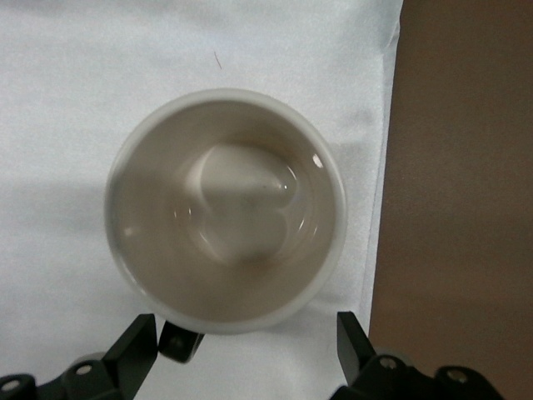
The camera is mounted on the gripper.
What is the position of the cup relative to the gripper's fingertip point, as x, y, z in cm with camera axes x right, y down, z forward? [-1.4, -5.3, 3.3]
